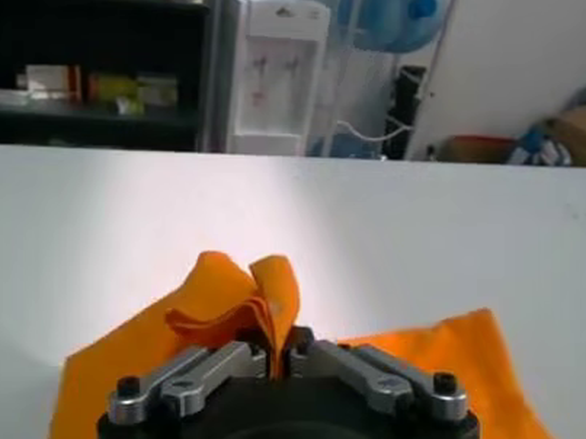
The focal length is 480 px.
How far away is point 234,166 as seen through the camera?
63.2cm

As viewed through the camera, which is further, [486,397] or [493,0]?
[493,0]

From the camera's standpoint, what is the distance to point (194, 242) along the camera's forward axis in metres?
0.472

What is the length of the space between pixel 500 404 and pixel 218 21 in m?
1.487

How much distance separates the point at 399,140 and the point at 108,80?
1145 mm

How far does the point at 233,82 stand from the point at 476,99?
1.269 metres

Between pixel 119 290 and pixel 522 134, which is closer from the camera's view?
pixel 119 290

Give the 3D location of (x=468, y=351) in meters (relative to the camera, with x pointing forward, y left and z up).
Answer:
(0.398, -0.140, -0.106)

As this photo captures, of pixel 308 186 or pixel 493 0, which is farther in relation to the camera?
pixel 493 0

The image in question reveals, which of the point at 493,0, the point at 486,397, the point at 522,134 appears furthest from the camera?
the point at 522,134

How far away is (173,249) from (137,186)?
130 mm

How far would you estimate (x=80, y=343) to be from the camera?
340 millimetres

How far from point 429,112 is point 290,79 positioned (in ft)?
2.955

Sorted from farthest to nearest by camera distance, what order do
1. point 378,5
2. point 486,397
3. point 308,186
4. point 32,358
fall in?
1. point 378,5
2. point 308,186
3. point 486,397
4. point 32,358

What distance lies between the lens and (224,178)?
1.965 ft

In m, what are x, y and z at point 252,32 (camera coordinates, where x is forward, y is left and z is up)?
(1.438, 0.126, 0.565)

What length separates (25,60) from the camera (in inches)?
63.51

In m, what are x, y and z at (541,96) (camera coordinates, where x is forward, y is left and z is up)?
(2.341, -1.157, 0.576)

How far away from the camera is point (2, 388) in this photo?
29.7 cm

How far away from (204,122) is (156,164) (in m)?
1.135

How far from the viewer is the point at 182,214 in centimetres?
51.3

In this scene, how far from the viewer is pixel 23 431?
277mm

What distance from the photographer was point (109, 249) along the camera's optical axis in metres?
0.440
